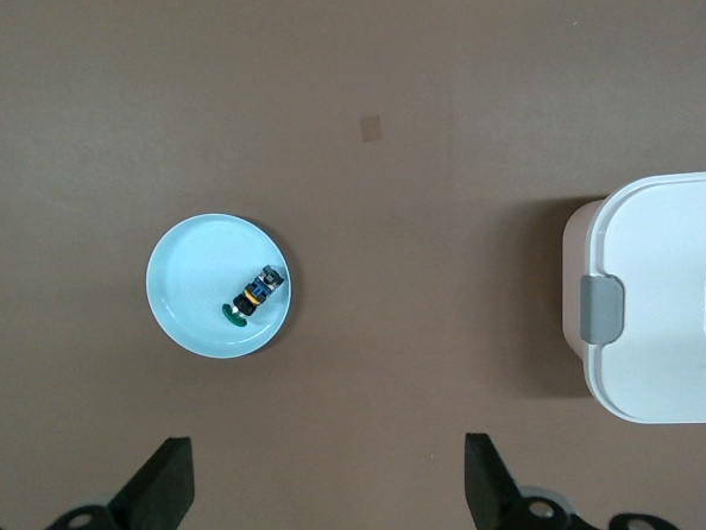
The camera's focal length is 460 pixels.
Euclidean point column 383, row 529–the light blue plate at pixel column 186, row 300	0.41 m.
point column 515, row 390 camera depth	0.59 m.
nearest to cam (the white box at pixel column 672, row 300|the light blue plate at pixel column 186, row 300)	The white box.
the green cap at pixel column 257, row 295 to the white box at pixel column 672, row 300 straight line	0.43 m.
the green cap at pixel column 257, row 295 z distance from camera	0.56 m.
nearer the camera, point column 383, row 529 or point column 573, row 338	Point column 573, row 338.
